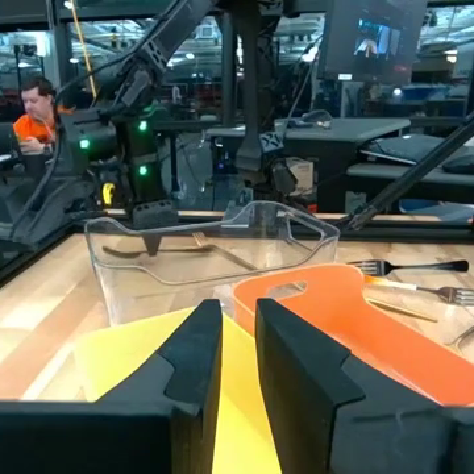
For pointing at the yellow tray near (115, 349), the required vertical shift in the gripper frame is down.
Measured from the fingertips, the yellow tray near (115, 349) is 27.0 cm away.
